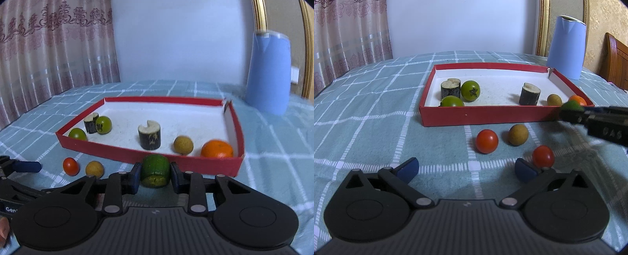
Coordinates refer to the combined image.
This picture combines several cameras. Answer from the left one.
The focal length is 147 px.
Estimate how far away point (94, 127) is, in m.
0.281
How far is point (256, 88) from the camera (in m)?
0.325
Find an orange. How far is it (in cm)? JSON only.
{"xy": [217, 149], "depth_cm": 17.2}
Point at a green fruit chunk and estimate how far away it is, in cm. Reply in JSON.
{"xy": [155, 171], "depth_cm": 12.1}
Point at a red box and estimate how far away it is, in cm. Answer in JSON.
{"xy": [125, 152], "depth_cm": 19.2}
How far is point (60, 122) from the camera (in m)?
0.358
